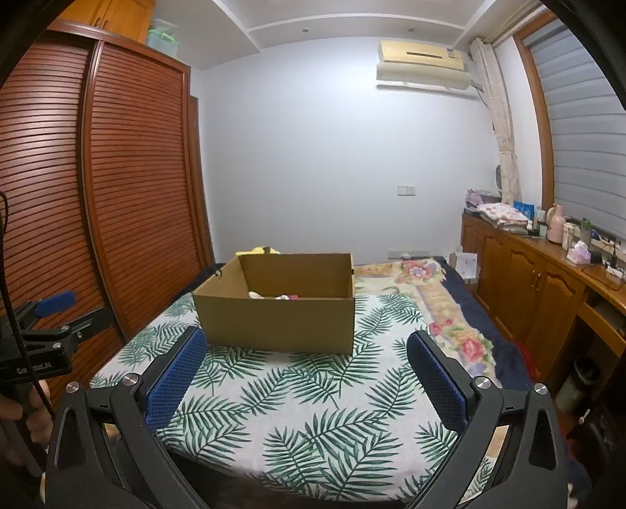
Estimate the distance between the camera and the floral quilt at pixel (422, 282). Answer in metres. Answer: 1.26
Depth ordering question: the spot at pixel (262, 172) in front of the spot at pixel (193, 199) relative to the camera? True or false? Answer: False
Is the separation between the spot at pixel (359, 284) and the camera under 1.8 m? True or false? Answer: True
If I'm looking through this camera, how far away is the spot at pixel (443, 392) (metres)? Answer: 0.07
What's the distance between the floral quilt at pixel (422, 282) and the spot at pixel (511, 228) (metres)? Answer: 0.85
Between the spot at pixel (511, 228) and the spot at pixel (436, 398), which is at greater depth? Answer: spot at pixel (511, 228)
